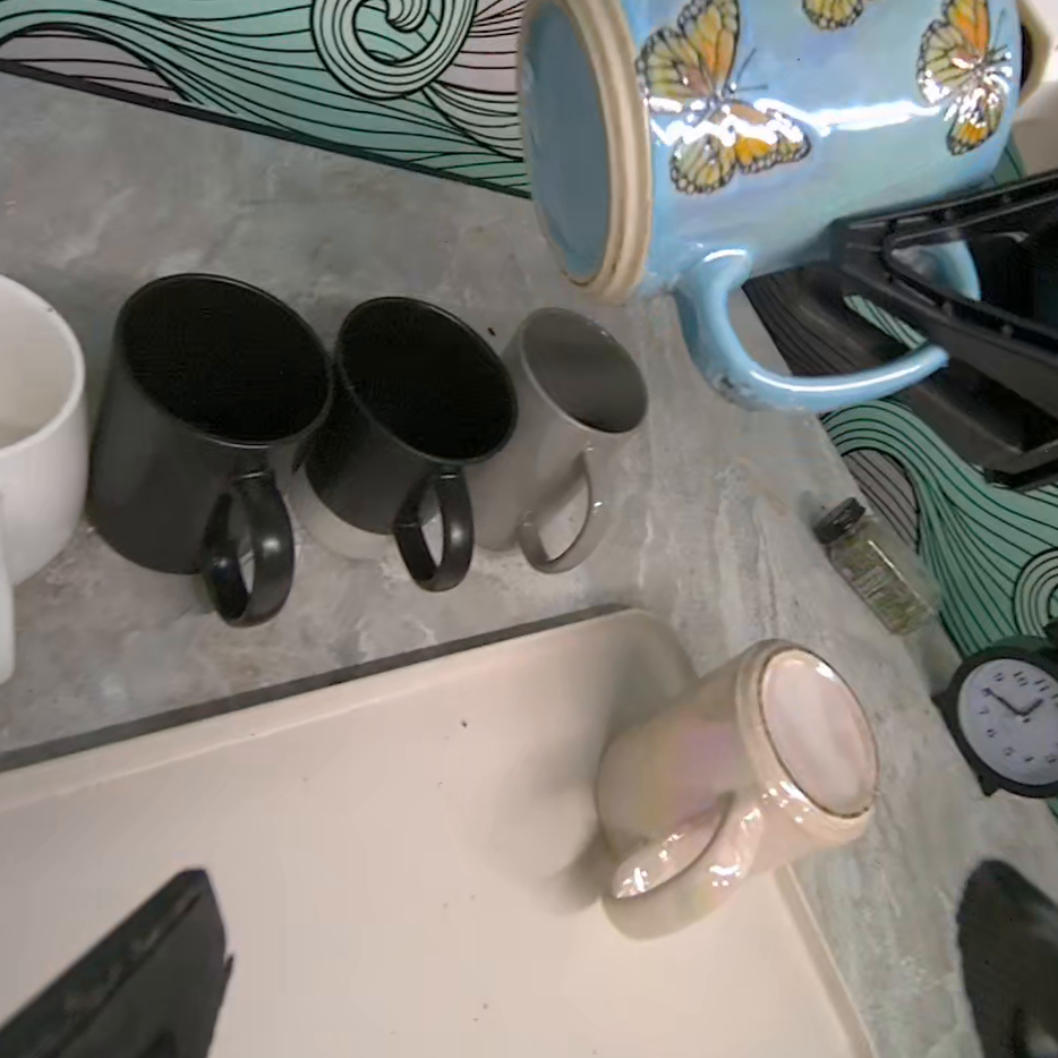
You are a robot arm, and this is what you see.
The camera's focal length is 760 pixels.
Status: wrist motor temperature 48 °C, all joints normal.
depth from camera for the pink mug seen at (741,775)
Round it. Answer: 32 cm
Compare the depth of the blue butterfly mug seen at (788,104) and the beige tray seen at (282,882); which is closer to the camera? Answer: the blue butterfly mug
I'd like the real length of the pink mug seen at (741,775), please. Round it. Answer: 14 cm
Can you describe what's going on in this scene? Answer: Several mugs stand in a row on a grey, stone-look surface, while a black gripper holds another mug decorated with butterflies. A shiny pale mug rests tilted on a light tray, with a small jar and a round clock off to the right. Green wavy-line patterns show around the edges of the surface.
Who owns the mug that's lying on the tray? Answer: I can't tell from the photo.
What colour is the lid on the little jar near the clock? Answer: The jar's lid is black.
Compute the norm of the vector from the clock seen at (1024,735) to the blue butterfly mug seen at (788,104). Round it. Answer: 55 cm
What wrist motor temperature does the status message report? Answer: The reported wrist motor temperature is 48 °C.
